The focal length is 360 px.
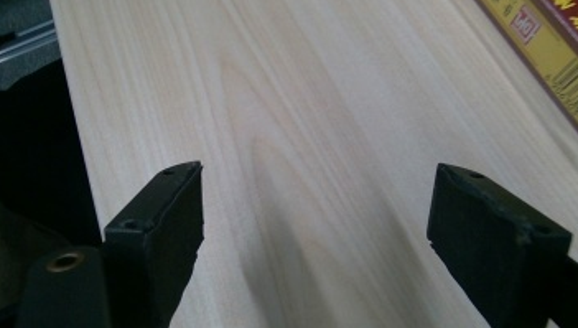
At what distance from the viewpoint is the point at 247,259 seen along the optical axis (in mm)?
127

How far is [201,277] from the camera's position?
0.126 m

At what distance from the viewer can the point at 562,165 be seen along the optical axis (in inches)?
4.91

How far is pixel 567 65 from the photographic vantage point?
0.122 metres

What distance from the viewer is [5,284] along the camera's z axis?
208 mm

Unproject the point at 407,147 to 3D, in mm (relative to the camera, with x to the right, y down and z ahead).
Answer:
(44, -6, 134)

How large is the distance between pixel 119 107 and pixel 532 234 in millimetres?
153

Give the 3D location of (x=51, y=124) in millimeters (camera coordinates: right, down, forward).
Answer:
(-187, -31, 275)

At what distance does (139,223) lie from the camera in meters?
0.065

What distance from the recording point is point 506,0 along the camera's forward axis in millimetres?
136

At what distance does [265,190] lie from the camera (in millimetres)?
135

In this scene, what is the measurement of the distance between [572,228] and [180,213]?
123mm

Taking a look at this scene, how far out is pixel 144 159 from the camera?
0.475ft

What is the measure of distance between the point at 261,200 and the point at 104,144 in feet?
0.239

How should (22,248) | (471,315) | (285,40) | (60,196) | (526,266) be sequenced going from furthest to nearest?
(60,196), (22,248), (285,40), (471,315), (526,266)

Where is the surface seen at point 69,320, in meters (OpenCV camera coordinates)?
(-0.030, 0.022, 0.049)

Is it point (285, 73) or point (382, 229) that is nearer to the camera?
point (382, 229)

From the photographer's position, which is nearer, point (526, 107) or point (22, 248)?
point (526, 107)

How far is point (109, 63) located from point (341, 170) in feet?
0.387

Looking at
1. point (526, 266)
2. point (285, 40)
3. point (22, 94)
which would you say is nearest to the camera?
point (526, 266)

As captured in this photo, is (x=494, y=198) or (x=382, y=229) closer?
(x=494, y=198)

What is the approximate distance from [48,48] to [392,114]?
3.961ft

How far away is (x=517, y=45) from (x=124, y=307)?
0.520 feet
